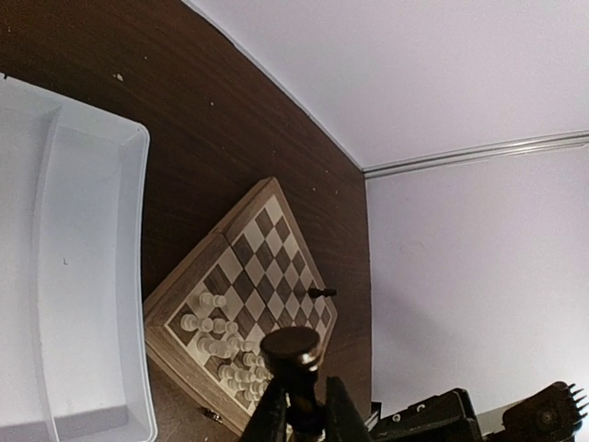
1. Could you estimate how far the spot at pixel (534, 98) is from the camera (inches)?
Roughly 21.7 inches.
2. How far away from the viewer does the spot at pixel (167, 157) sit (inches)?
About 12.0 inches from the camera.
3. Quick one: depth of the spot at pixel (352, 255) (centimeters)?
The spot at pixel (352, 255) sits about 73.8 centimeters away.
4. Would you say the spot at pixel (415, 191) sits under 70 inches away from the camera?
Yes.
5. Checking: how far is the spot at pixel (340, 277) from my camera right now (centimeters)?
65.3 centimeters, roughly.
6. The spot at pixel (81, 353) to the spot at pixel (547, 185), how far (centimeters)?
Close to 103.1 centimeters.
